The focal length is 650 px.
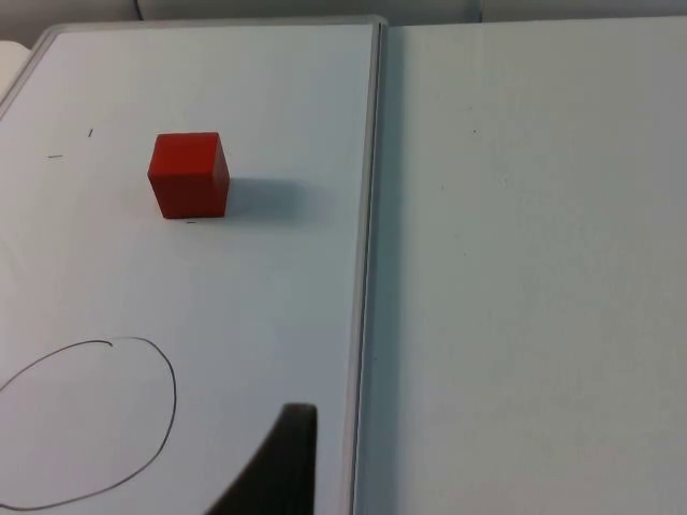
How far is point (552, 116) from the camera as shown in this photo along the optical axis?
23.87 inches

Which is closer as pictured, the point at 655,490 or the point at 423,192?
the point at 655,490

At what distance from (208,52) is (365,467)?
0.505 meters

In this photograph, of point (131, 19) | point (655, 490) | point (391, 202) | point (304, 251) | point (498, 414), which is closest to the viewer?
point (655, 490)

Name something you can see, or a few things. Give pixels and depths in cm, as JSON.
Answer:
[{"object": "whiteboard", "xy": [268, 291], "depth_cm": 49.0}, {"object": "drawn circle", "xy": [161, 430], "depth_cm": 42.1}, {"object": "red cube", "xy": [190, 174], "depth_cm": 50.3}]

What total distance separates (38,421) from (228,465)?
0.439ft

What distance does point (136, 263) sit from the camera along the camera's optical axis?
1.695 feet

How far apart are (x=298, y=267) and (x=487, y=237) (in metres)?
0.150

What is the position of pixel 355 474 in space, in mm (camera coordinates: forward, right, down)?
(394, 8, 120)

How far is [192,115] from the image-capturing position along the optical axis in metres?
0.640

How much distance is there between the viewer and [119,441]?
0.418 metres

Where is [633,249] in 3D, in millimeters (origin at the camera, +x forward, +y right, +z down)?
(495, 219, -20)

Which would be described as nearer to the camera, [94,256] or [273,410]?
[273,410]

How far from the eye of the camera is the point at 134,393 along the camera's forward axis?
0.441 m

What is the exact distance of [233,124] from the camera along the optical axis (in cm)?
62.6

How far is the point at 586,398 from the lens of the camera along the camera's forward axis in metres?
0.417

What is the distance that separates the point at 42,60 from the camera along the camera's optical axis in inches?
28.70

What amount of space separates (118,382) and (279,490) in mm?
392
